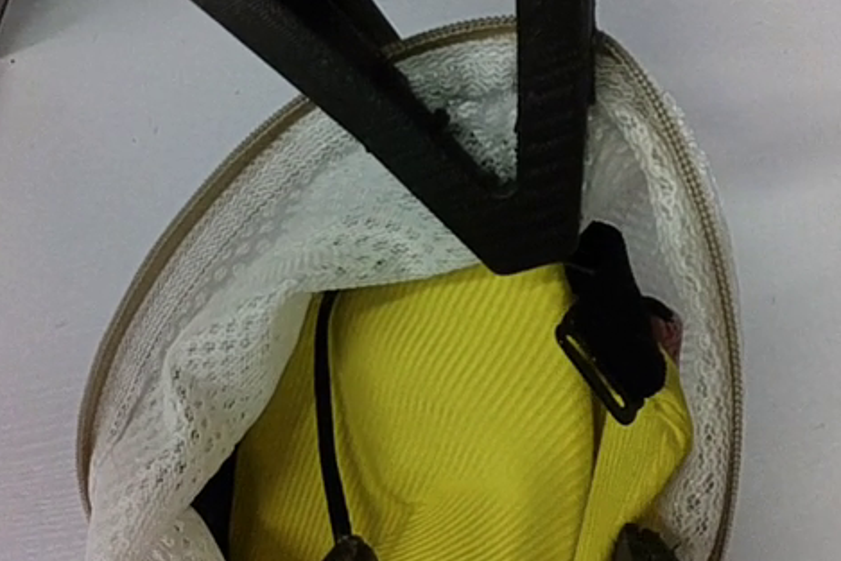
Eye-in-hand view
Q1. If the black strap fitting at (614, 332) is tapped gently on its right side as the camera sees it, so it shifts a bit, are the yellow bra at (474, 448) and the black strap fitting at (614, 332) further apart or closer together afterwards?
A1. Closer together

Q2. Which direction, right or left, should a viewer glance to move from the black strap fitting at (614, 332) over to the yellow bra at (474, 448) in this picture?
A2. Left

